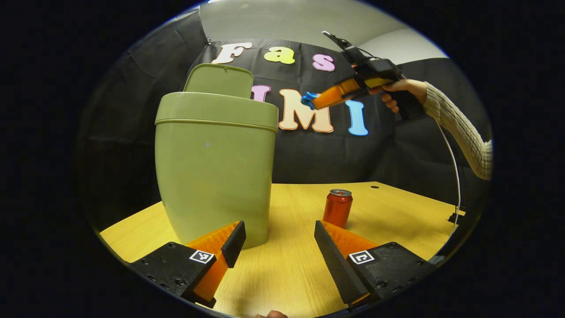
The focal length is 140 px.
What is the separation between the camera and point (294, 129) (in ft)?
2.46

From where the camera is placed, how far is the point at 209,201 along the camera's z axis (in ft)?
0.54

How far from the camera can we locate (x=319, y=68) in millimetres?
765

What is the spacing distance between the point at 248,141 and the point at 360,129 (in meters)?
0.85

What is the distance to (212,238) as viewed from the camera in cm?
9.1

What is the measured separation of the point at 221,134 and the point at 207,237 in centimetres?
13.2

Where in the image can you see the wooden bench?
(397, 207)

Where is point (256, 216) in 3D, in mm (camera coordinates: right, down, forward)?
(-41, 102, 204)

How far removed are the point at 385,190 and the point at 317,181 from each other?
0.41 meters

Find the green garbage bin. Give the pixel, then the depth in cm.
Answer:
(214,172), 16.2 cm

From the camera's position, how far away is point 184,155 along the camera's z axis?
138 millimetres

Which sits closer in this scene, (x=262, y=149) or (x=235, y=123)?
(x=235, y=123)

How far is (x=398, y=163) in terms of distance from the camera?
676 millimetres

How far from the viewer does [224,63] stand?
0.66 m

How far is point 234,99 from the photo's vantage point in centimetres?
15.8

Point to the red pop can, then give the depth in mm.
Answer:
(337, 207), 253 mm

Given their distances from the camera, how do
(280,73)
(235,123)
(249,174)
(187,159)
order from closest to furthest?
1. (187,159)
2. (235,123)
3. (249,174)
4. (280,73)

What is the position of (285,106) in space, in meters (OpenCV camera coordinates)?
(0.016, -0.348, 0.733)

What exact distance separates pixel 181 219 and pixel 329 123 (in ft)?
2.73
